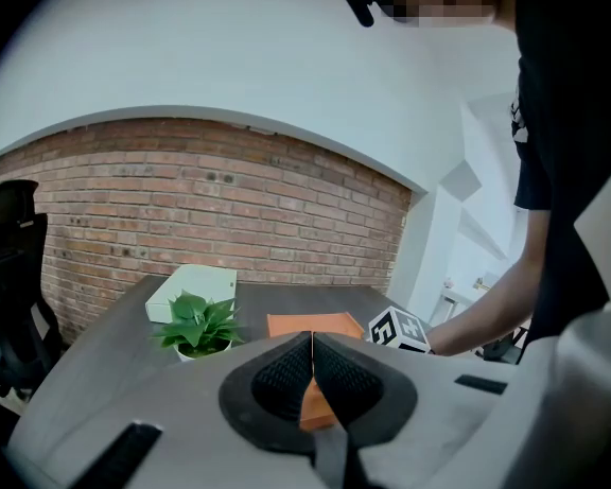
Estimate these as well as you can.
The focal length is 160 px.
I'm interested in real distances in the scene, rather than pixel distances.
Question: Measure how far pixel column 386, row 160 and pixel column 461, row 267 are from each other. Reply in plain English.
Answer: It comes to 68.0 inches.

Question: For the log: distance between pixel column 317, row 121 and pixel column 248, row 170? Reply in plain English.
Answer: I'd say 13.6 inches.

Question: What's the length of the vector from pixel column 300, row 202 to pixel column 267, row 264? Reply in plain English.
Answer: Close to 13.2 inches.

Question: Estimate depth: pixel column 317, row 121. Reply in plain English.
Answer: About 21.9 inches.

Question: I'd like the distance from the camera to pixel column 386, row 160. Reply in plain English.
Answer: The camera is 27.1 inches from pixel column 386, row 160.

